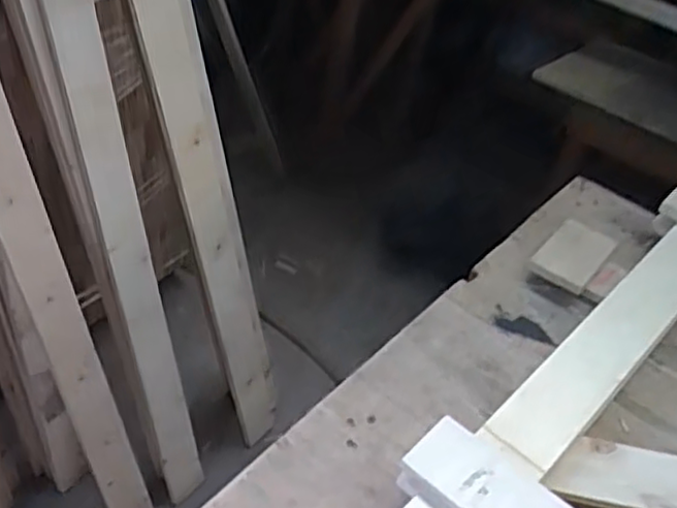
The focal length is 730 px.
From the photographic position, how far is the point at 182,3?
109.5cm

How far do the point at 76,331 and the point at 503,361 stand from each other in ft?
1.909

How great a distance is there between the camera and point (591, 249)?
95.7cm

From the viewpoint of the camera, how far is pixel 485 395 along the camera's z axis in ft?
2.549

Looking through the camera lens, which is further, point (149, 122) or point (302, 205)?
point (302, 205)

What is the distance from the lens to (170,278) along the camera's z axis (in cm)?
163.4

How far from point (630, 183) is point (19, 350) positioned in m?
1.217

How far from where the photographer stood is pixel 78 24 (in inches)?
42.27

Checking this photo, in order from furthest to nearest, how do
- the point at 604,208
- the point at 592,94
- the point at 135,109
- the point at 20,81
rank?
1. the point at 592,94
2. the point at 135,109
3. the point at 604,208
4. the point at 20,81

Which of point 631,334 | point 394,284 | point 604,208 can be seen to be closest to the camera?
point 631,334

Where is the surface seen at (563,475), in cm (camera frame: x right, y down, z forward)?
(20.9, 20.6, 69.0)

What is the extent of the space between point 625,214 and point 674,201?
6.9 cm

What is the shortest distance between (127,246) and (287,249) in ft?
2.383

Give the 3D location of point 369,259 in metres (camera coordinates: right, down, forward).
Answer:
(0.076, 0.014, 1.788)

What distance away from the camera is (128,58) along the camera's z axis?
46.88 inches

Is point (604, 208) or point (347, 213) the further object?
point (347, 213)

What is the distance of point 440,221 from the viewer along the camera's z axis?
5.839 feet

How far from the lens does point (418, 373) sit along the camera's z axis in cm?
79.8

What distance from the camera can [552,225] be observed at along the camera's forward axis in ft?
3.264

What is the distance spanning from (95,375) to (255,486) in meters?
0.472

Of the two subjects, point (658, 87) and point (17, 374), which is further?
point (658, 87)

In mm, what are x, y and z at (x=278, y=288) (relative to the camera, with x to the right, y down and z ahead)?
(-147, 84, 1763)

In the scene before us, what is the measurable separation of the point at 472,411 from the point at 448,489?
13.7 centimetres
